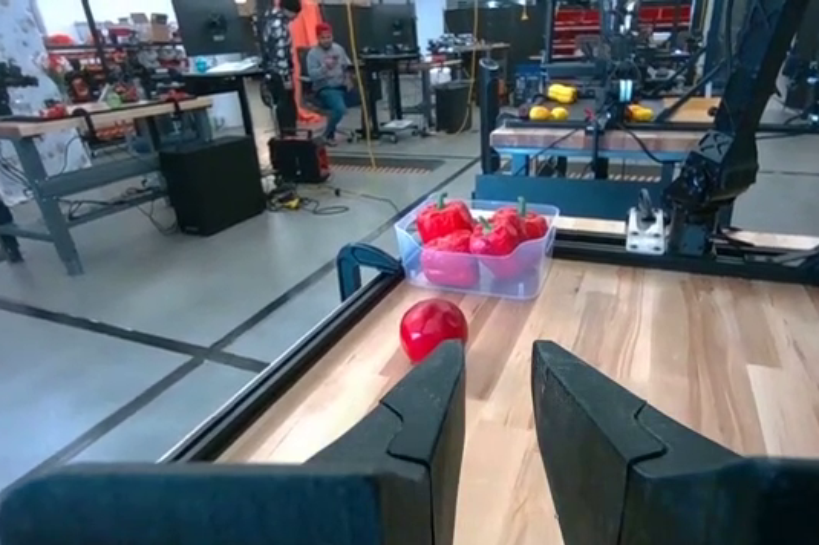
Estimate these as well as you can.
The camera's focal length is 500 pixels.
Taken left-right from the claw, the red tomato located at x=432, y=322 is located 3.6 centimetres left.
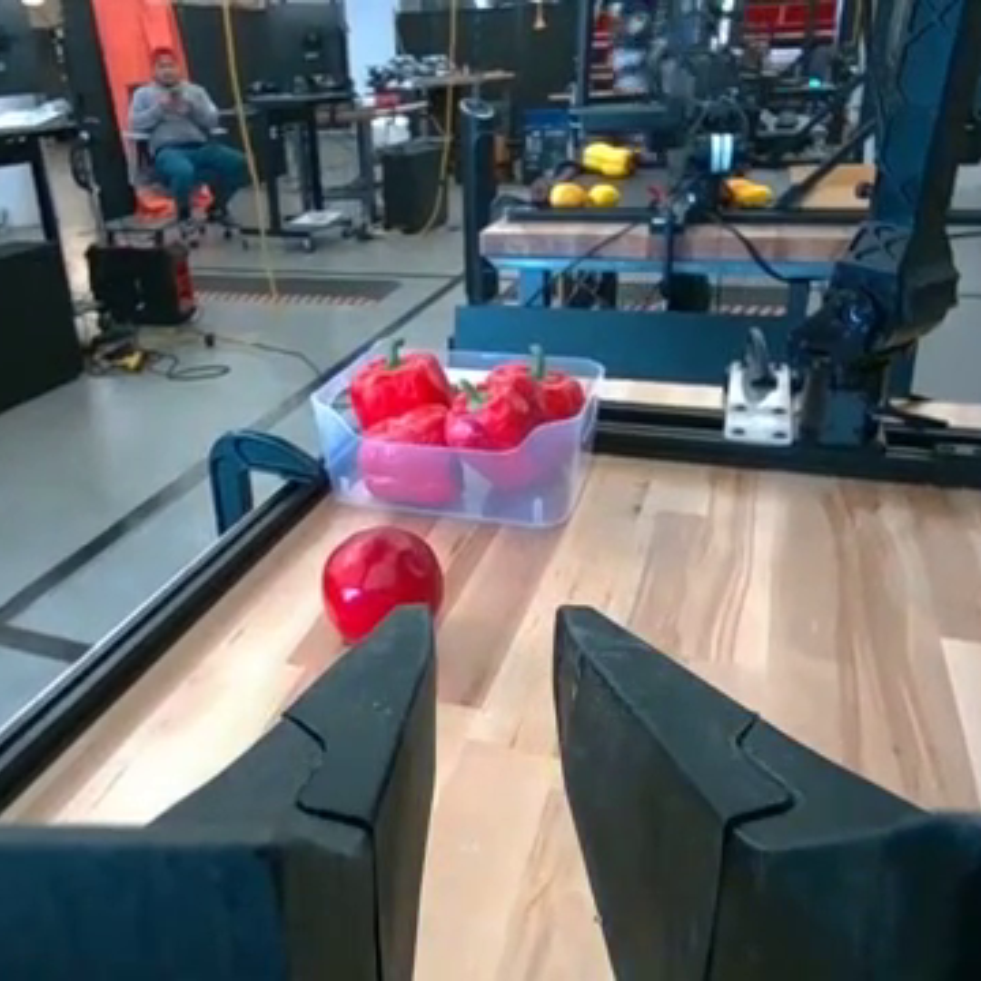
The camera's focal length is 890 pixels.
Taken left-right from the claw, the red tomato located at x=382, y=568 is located 3.3 centimetres left.
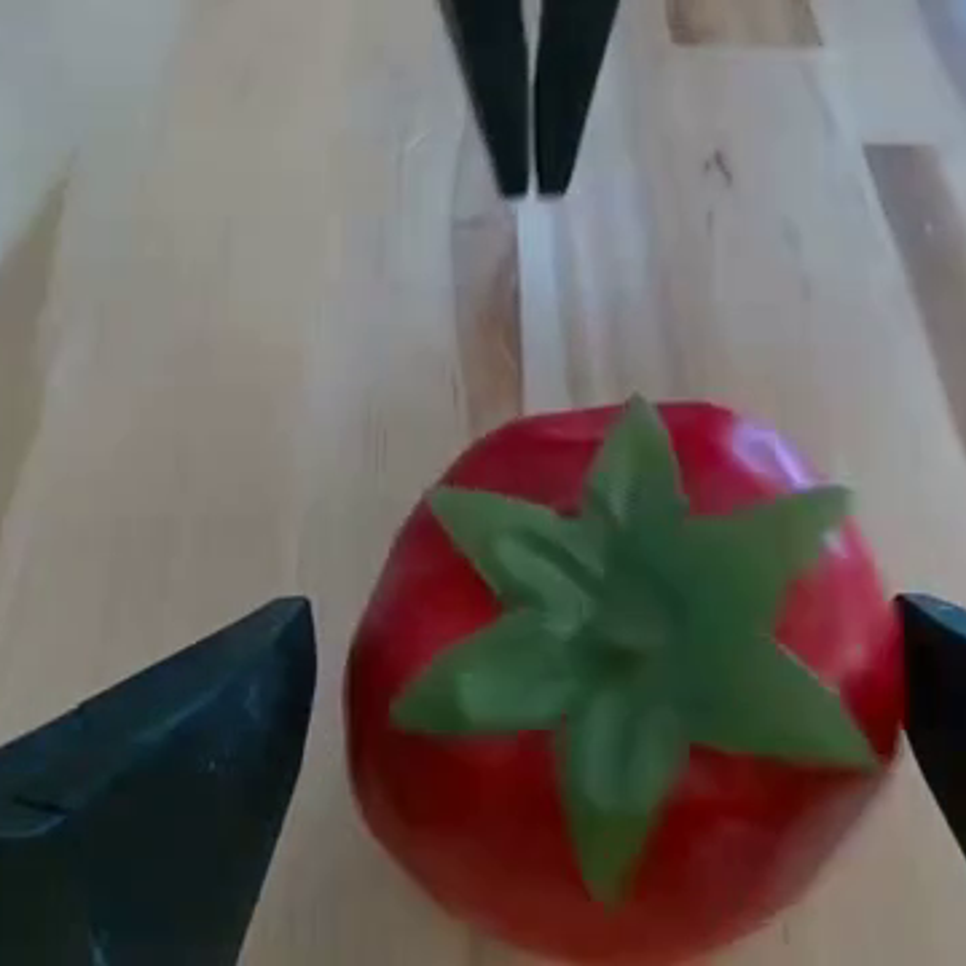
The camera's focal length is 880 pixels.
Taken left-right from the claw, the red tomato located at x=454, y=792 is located 1.8 centimetres left.
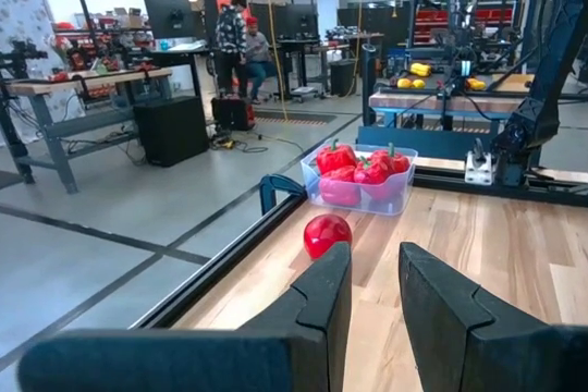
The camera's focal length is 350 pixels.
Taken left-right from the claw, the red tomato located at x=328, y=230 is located 3.6 centimetres left.
